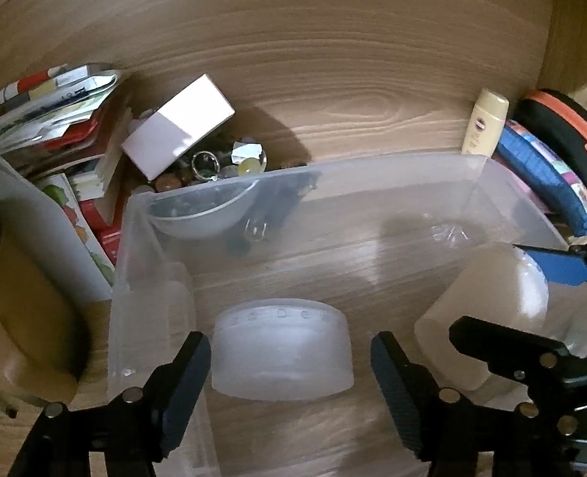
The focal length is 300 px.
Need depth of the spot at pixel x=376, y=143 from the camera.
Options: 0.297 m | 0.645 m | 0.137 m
0.297 m
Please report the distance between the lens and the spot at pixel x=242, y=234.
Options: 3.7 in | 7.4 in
7.4 in
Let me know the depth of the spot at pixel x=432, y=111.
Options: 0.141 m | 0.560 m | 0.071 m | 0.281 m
0.281 m
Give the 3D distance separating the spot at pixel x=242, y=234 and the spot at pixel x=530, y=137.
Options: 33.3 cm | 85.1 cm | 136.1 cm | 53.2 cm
33.3 cm
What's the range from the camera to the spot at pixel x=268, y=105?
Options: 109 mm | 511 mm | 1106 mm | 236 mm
236 mm
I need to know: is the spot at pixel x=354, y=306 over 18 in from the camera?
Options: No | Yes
No
